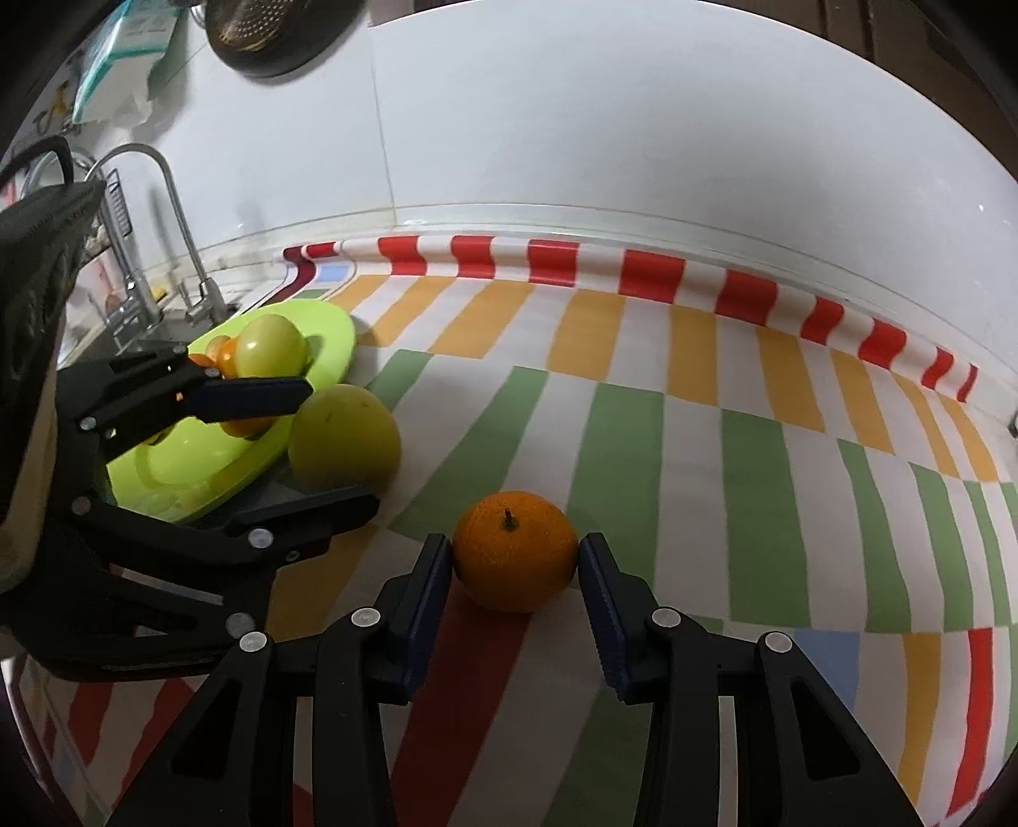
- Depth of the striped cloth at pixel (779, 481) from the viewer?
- 0.155 metres.
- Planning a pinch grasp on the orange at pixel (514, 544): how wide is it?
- 0.037 metres.
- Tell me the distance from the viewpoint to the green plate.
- 0.172 metres.
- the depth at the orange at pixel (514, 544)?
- 0.108 metres.
